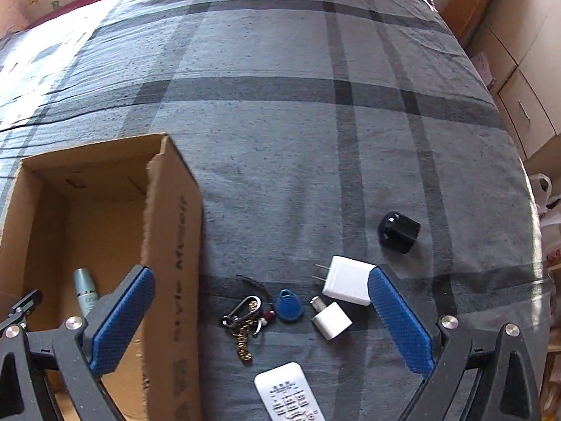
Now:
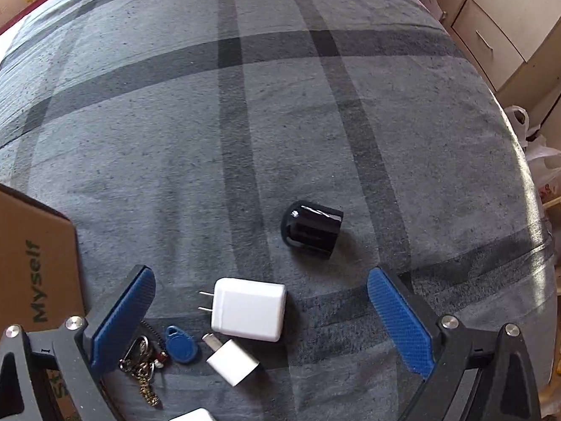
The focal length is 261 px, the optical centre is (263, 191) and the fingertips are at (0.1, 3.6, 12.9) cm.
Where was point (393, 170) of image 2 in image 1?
[447, 205]
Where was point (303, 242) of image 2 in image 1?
[396, 239]
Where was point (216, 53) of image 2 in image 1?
[333, 90]
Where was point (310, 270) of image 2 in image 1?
[390, 260]
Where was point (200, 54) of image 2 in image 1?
[320, 87]
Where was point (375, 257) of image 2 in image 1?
[430, 259]
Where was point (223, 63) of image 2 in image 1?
[339, 100]
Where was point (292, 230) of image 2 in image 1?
[388, 230]
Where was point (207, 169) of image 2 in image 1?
[328, 177]
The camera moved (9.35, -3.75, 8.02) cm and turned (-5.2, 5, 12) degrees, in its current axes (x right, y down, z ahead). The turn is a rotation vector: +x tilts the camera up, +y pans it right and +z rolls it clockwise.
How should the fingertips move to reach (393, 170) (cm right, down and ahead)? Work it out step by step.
Same point in image 1: (447, 205)
Lens distortion: too large to triangulate
Depth ~ 21.7 cm
Right of the camera ~ 11.9 cm
Down from the camera ~ -2.0 cm
Offset = (right, down, depth) - fingertips = (11.9, -2.0, 21.7) - (0.1, 3.6, 12.9) = (11.8, -5.6, 8.8) cm
Between the fingers? no
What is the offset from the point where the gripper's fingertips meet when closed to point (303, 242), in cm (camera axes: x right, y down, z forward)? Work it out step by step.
Same point in image 1: (396, 239)
Lens distortion: too large to triangulate
Depth ~ 18.1 cm
Right of the camera = (x - centre x) * depth / focal length = (303 - 263) * 18.1 / 261 = 2.8 cm
Down from the camera = (y - centre y) * depth / focal length = (242 - 191) * 18.1 / 261 = 3.5 cm
Offset = (right, down, depth) - fingertips = (2.8, 3.5, 18.1) - (0.1, 3.6, 12.9) = (2.7, -0.1, 5.2) cm
Between the fingers? no
